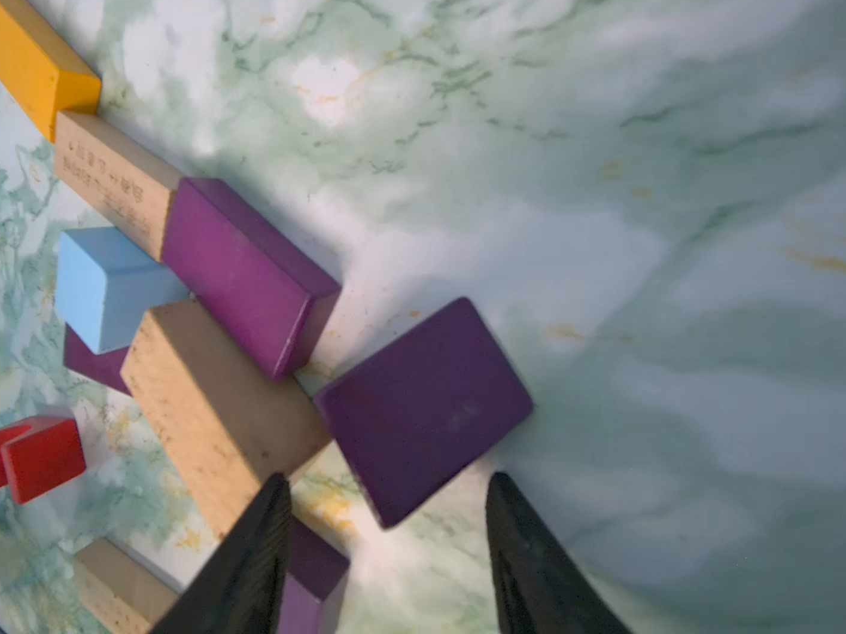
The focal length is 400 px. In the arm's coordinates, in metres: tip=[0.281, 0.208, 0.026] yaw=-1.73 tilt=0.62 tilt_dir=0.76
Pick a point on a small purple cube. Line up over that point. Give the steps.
Small purple cube: at (313, 585)
Where the gripper would land: (413, 456)
Error right in the picture: about -0.026 m
Error up in the picture: about -0.039 m
Picture right, in the arm's axes = (cos(yaw), sin(yaw)) = (cos(-1.73), sin(-1.73)) = (-0.159, -0.987)
Picture up, in the arm's axes = (-sin(yaw), cos(yaw)) = (0.987, -0.159)
Move = error right * picture right + error up * picture up = -0.026 * (-0.159, -0.987) + (-0.039) * (0.987, -0.159) = (-0.034, 0.032) m
Goal = tip + move = (0.281, 0.208) + (-0.034, 0.032) = (0.247, 0.240) m
Length of the move = sqrt((-0.034)^2 + 0.032^2) = 0.047 m
Already lined up (within 0.02 m)? 0.047 >= 0.02, so no
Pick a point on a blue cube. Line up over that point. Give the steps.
Blue cube: at (109, 281)
Where the gripper would land: (413, 456)
Error right in the picture: about -0.089 m
Error up in the picture: about 0.043 m
Picture right, in the arm's axes = (cos(yaw), sin(yaw)) = (cos(-1.73), sin(-1.73)) = (-0.159, -0.987)
Picture up, in the arm's axes = (-sin(yaw), cos(yaw)) = (0.987, -0.159)
Move = error right * picture right + error up * picture up = -0.089 * (-0.159, -0.987) + 0.043 * (0.987, -0.159) = (0.057, 0.081) m
Goal = tip + move = (0.281, 0.208) + (0.057, 0.081) = (0.338, 0.289) m
Length of the move = sqrt(0.057^2 + 0.081^2) = 0.099 m
Already lined up (within 0.02 m)? 0.099 >= 0.02, so no
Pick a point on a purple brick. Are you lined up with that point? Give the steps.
Purple brick: at (424, 405)
Where the gripper would land: (413, 456)
Error right in the picture: about 0.010 m
Error up in the picture: about 0.024 m
Picture right, in the arm's axes = (cos(yaw), sin(yaw)) = (cos(-1.73), sin(-1.73)) = (-0.159, -0.987)
Picture up, in the arm's axes = (-sin(yaw), cos(yaw)) = (0.987, -0.159)
Move = error right * picture right + error up * picture up = 0.010 * (-0.159, -0.987) + 0.024 * (0.987, -0.159) = (0.022, -0.014) m
Goal = tip + move = (0.281, 0.208) + (0.022, -0.014) = (0.303, 0.194) m
Length of the move = sqrt(0.022^2 + (-0.014)^2) = 0.026 m
Lined up (within 0.02 m)? 0.026 >= 0.02, so no
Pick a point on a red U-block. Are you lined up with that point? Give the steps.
Red U-block: at (29, 456)
Where the gripper would land: (413, 456)
Error right in the picture: about -0.196 m
Error up in the picture: about -0.046 m
Picture right, in the arm's axes = (cos(yaw), sin(yaw)) = (cos(-1.73), sin(-1.73)) = (-0.159, -0.987)
Picture up, in the arm's axes = (-sin(yaw), cos(yaw)) = (0.987, -0.159)
Move = error right * picture right + error up * picture up = -0.196 * (-0.159, -0.987) + (-0.046) * (0.987, -0.159) = (-0.014, 0.201) m
Goal = tip + move = (0.281, 0.208) + (-0.014, 0.201) = (0.267, 0.409) m
Length of the move = sqrt((-0.014)^2 + 0.201^2) = 0.201 m
Lined up (within 0.02 m)? 0.201 >= 0.02, so no
